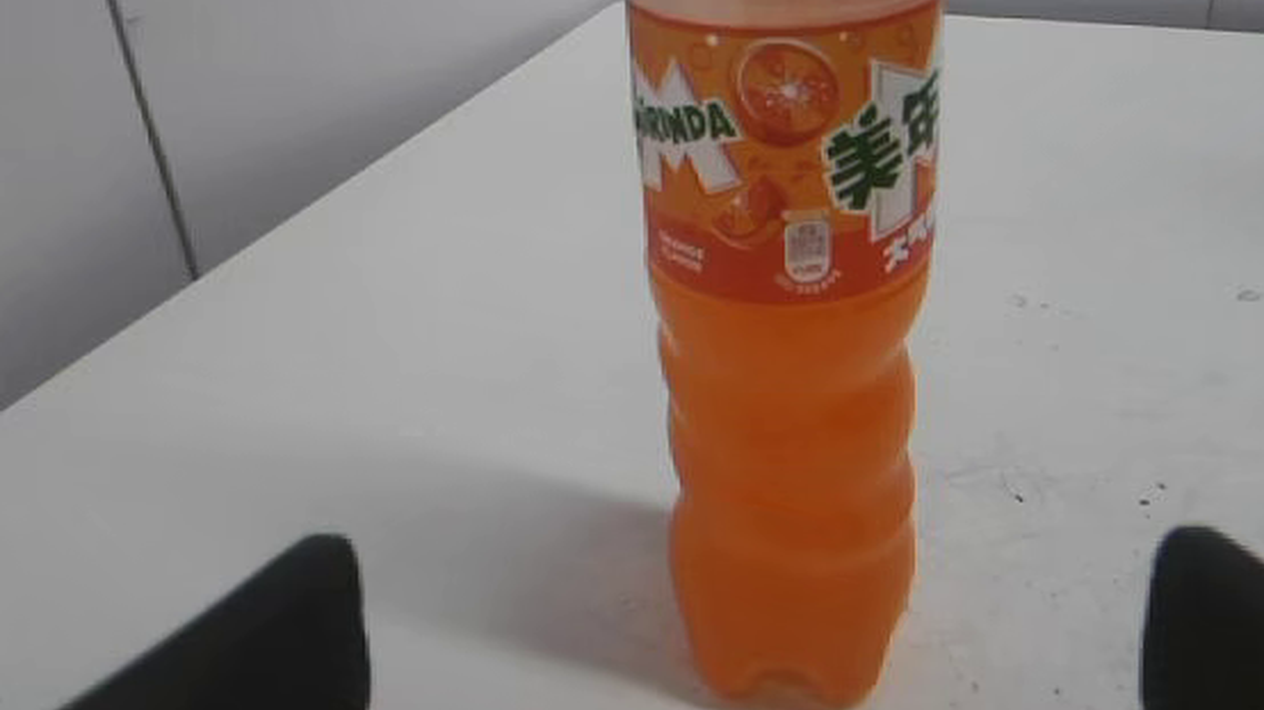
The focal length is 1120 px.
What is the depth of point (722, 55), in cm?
18.7
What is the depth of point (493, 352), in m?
0.390
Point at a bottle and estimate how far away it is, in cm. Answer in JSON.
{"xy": [790, 343], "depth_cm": 21.3}
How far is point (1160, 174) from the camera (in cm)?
50.2
